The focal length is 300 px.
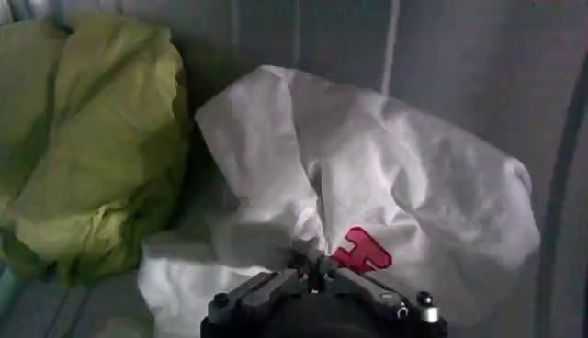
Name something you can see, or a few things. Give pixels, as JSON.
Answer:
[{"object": "white garment", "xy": [367, 175]}, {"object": "yellow-green garment", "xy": [93, 139]}]

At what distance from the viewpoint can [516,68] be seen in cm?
16.9
